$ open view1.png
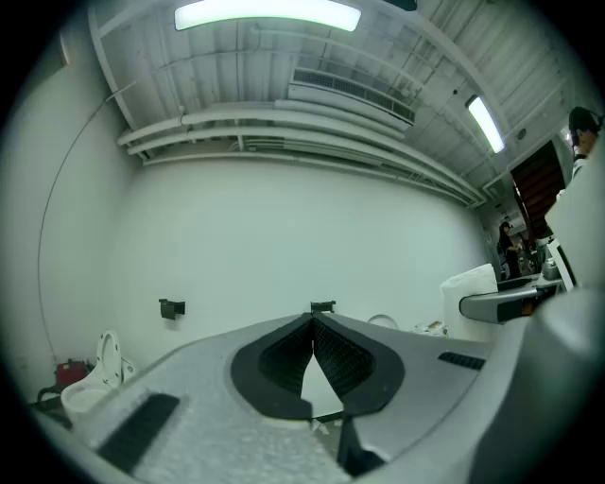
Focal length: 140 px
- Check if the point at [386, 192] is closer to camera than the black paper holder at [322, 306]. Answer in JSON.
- {"result": false}
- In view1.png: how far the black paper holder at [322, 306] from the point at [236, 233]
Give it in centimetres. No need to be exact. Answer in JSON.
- {"result_cm": 92}
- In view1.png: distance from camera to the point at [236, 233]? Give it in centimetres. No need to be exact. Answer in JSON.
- {"result_cm": 113}
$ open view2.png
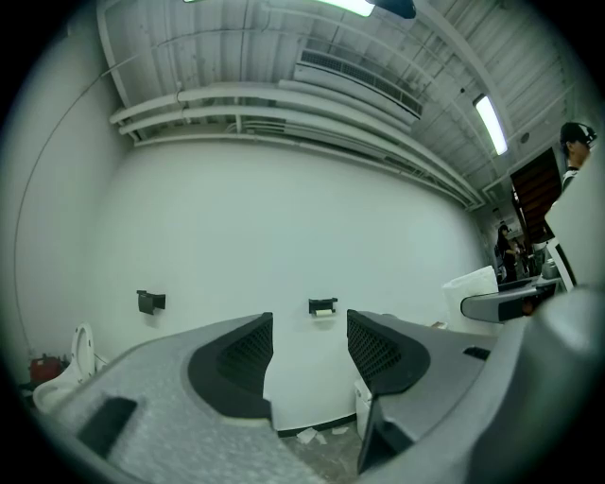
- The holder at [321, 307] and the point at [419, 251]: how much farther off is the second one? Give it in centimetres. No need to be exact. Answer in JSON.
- {"result_cm": 47}
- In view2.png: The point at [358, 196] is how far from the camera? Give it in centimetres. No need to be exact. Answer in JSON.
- {"result_cm": 136}
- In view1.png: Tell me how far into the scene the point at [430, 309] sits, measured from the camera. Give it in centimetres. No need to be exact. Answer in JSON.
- {"result_cm": 127}
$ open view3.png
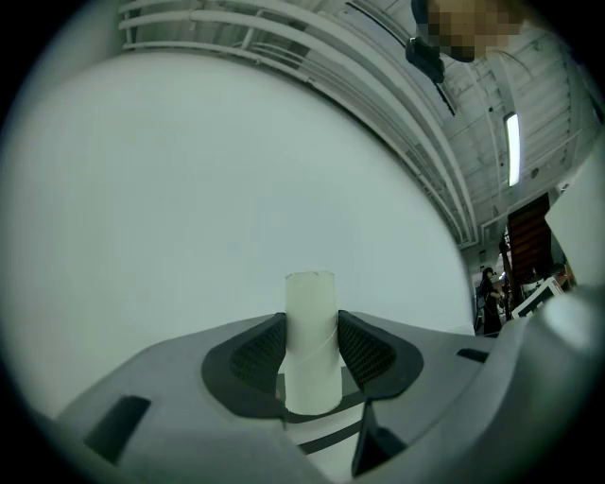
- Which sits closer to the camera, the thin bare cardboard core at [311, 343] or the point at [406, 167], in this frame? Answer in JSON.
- {"result": "thin bare cardboard core at [311, 343]"}
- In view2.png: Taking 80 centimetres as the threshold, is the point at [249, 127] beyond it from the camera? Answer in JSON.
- {"result": true}
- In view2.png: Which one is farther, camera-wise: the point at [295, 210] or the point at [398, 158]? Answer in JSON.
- {"result": "point at [398, 158]"}
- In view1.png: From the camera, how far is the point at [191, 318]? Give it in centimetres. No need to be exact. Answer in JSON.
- {"result_cm": 84}
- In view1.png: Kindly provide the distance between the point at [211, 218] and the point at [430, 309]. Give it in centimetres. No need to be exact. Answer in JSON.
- {"result_cm": 254}
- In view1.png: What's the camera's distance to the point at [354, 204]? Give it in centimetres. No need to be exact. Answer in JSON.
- {"result_cm": 146}
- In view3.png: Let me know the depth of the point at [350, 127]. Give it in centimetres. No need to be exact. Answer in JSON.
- {"result_cm": 82}
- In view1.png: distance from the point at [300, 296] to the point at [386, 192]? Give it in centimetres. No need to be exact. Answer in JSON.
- {"result_cm": 162}
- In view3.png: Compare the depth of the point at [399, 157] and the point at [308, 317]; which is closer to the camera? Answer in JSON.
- {"result": "point at [308, 317]"}
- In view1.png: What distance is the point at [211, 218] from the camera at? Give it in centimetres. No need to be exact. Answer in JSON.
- {"result_cm": 112}
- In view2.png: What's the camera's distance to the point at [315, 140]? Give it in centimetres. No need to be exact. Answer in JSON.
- {"result_cm": 140}
